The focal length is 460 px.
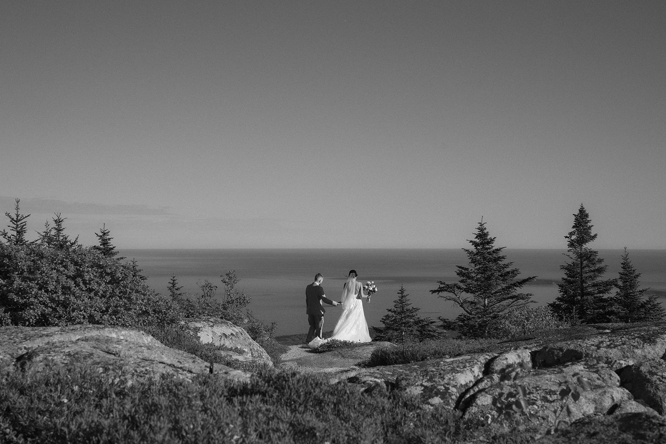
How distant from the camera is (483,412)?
15.1ft

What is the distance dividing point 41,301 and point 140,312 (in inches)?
89.4

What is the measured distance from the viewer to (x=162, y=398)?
395 centimetres

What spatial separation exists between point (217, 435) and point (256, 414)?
51 centimetres

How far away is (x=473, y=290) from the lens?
3347cm

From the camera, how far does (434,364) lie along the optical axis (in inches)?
231

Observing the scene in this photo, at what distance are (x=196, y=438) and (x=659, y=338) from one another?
6.54 m

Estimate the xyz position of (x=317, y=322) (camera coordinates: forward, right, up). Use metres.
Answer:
(18.11, -0.60, -3.97)

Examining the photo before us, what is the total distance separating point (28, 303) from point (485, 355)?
9.86m

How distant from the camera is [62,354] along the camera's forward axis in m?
5.48

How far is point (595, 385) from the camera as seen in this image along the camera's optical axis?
5.13 metres

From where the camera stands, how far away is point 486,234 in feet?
110

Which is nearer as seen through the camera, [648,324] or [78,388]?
[78,388]

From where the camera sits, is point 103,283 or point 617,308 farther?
point 617,308

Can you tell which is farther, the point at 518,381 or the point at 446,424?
the point at 518,381

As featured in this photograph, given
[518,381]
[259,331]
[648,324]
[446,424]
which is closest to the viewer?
[446,424]

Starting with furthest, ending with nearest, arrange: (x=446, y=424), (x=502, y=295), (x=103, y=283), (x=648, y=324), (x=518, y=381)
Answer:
(x=502, y=295) > (x=103, y=283) > (x=648, y=324) > (x=518, y=381) > (x=446, y=424)

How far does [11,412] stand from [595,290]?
4400cm

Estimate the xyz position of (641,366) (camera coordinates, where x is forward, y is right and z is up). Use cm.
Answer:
(548, 367, -172)

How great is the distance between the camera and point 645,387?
16.9ft

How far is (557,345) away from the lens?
259 inches

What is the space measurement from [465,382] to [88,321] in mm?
8895

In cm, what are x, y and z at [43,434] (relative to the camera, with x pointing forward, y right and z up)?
(376, -237, -174)
